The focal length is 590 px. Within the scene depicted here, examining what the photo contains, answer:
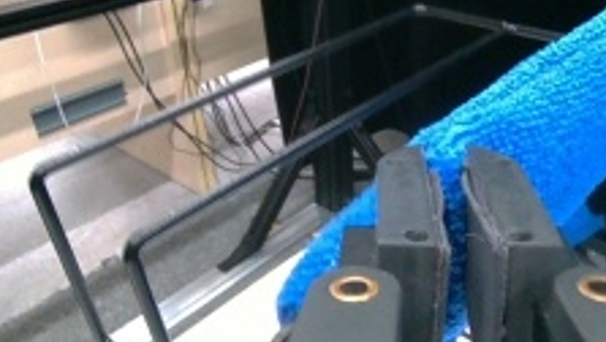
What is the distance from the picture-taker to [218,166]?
5.724 feet

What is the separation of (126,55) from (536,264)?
4.686ft

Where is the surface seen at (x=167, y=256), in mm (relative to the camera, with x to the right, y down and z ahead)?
(-338, 217, 1561)

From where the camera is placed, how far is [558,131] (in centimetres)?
13.9

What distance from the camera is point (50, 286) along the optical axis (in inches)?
57.62

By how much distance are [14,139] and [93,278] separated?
37.0 cm

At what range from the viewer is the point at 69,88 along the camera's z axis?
136.6cm

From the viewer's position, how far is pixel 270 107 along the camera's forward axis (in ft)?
6.643

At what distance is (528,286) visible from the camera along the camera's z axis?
7.3cm

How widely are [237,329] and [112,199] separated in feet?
4.428

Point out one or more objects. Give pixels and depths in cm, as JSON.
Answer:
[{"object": "blue towel", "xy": [566, 128], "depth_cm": 13.9}]

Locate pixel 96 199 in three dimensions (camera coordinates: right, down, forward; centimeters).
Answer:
(-57.6, 8.0, 176.5)

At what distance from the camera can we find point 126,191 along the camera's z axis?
1791 mm

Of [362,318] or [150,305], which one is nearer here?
[362,318]

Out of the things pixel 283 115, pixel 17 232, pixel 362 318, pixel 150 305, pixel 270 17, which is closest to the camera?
pixel 362 318

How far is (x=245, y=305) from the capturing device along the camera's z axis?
20.57 inches

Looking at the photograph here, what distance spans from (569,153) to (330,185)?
1.474 m

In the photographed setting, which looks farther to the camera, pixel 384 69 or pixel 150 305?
pixel 384 69
